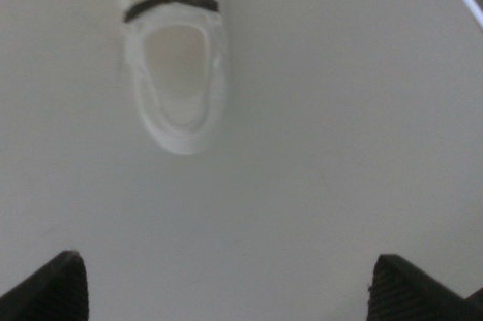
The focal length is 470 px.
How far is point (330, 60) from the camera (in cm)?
24.1
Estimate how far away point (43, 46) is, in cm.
23.5
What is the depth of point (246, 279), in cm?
25.8
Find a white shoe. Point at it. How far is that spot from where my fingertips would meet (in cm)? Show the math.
Where the fingertips would meet: at (230, 285), depth ≈ 11.9 cm
White shoe: at (170, 5), depth ≈ 18.7 cm
Forward = object depth − fingertip depth = 18.7 − 11.9 = 6.8 cm
Right of the fingertips ≈ -2.0 cm
Down from the fingertips ≈ -9.4 cm
Distance = √(forward² + right² + down²) = √(6.8² + (-2.0)² + (-9.4)²) = 11.8 cm
